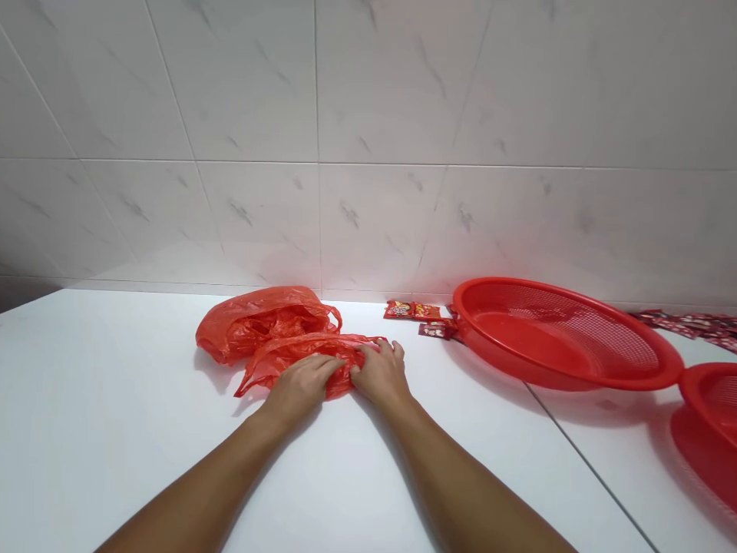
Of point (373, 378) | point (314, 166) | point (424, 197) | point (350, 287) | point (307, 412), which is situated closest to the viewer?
point (307, 412)

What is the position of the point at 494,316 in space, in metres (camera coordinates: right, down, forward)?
(0.324, 0.139, 0.680)

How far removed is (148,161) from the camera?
1.449 feet

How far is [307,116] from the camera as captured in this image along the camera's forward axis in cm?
41.9

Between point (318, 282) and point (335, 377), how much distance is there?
0.325m

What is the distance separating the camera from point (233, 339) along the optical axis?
39.3 cm

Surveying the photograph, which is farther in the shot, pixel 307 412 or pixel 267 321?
pixel 267 321

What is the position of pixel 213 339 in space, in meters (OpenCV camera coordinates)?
(-0.260, 0.140, 0.378)

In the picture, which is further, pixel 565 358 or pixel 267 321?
pixel 565 358

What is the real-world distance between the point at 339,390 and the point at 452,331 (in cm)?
33.4

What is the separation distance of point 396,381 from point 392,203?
0.451 m

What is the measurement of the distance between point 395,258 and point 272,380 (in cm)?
43.8

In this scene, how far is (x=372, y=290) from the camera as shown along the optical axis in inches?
27.23

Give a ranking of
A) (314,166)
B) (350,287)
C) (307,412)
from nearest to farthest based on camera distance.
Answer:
(307,412), (314,166), (350,287)

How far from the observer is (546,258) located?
0.671 m

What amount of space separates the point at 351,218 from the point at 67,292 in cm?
188.6

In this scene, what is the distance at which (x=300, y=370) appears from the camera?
0.354m

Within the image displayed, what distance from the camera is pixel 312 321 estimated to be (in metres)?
0.548

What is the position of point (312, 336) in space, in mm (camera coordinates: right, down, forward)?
(-112, 158, 469)

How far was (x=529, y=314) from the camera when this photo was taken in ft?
2.316

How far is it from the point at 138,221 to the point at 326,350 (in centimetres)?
61.5

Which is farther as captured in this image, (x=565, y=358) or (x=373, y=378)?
(x=565, y=358)

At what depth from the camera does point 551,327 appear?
664 millimetres
